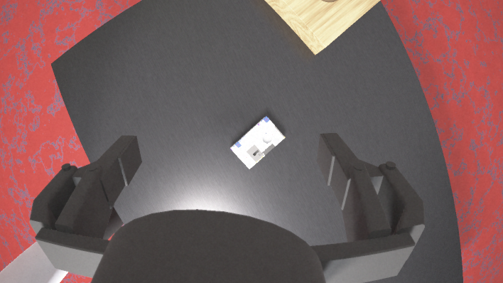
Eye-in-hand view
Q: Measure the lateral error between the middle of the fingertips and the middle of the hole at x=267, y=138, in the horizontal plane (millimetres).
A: 51
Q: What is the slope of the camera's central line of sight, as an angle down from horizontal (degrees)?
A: 83
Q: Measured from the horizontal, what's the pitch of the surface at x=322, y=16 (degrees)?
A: 0
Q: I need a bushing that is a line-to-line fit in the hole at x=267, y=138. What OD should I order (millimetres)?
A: 14
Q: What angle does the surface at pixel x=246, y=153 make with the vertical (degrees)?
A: 90
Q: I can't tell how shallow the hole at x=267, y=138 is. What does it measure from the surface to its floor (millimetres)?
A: 5
